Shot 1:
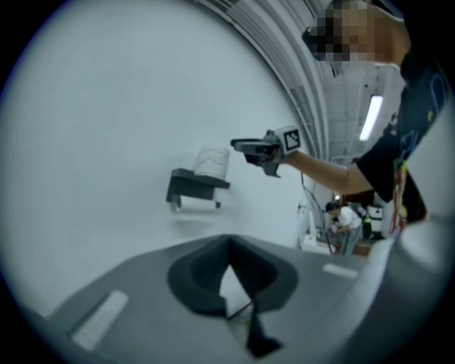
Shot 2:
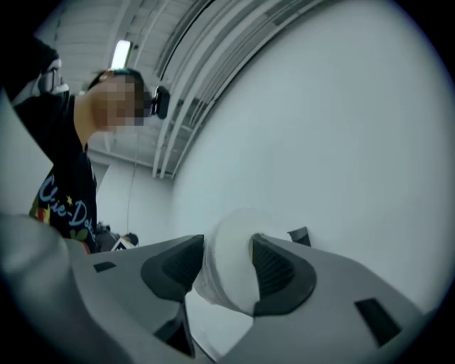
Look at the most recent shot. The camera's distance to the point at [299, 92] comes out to 32 cm.
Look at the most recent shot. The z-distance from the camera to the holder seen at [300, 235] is 19 cm.
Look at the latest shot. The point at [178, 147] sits 195 cm from the camera.
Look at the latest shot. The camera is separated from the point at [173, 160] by 218 cm.
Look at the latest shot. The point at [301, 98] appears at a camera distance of 31 cm.
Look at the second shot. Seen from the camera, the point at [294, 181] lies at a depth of 30 cm.
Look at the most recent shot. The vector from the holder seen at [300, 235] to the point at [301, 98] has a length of 48 cm.
